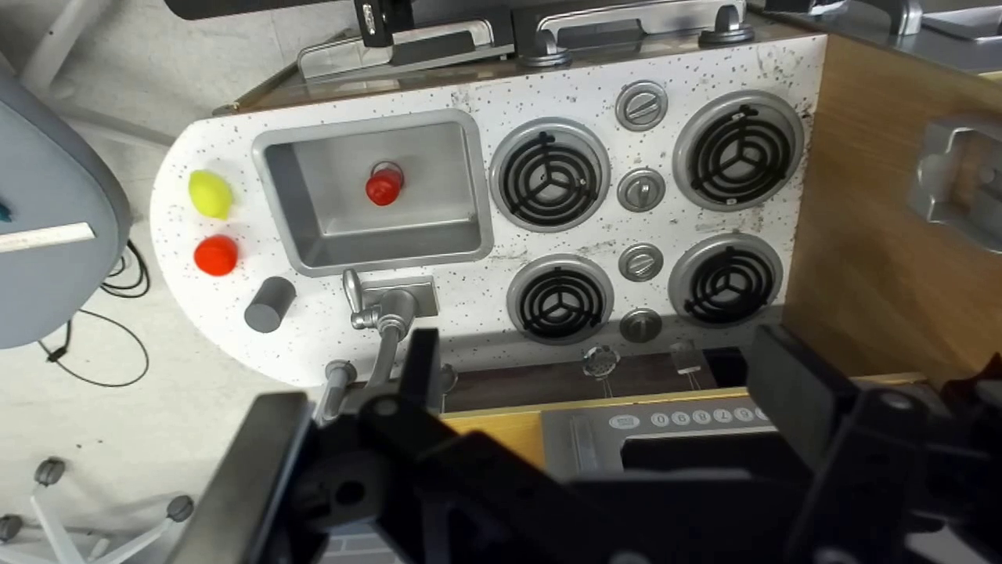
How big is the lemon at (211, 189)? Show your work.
Actual size ≈ 4.6 cm
Edge pixels: (205, 215), (215, 174)
Apparent size = √((215 - 205)² + (215 - 174)²) = 42 px
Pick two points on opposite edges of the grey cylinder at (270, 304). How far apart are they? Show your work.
Actual size ≈ 7.3 cm
Edge pixels: (254, 330), (286, 280)
Apparent size = √((286 - 254)² + (330 - 280)²) = 59 px
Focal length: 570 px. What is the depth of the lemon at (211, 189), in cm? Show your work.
Distance from the camera = focal length · actual size / apparent size = 570 · 4.6 / 42 = 62.4 cm
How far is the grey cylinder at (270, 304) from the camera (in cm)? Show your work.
Distance from the camera = focal length · actual size / apparent size = 570 · 7.3 / 59 = 70.5 cm
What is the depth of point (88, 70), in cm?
112.4
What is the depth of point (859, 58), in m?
0.513
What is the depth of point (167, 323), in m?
1.444
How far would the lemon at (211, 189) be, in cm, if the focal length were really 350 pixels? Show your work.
Distance from the camera = focal length · actual size / apparent size = 350 · 4.6 / 42 = 38.3 cm
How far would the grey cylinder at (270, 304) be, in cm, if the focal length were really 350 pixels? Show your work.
Distance from the camera = focal length · actual size / apparent size = 350 · 7.3 / 59 = 43.3 cm
